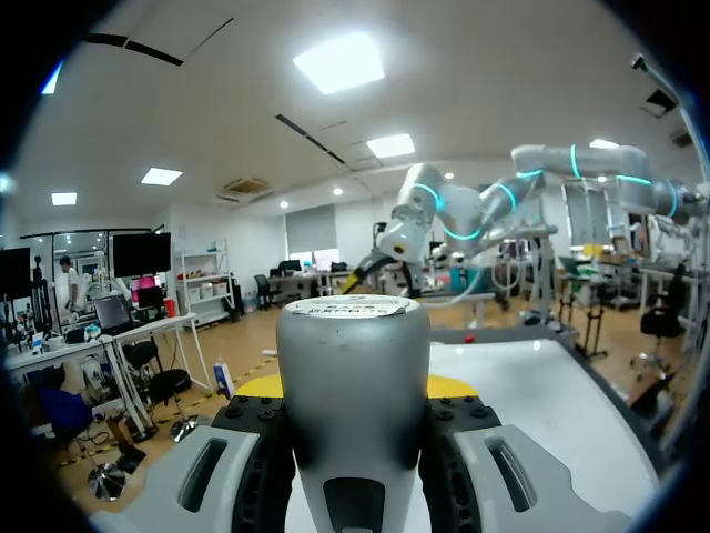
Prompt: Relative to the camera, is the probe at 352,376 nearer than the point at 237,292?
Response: yes

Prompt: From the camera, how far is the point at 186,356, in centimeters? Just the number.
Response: 233.8

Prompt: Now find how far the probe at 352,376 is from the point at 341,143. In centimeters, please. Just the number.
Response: 336.8

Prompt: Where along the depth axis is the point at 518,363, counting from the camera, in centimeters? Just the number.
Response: 46.2

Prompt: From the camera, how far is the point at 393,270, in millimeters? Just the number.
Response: 4990

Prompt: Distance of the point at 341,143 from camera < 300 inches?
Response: yes

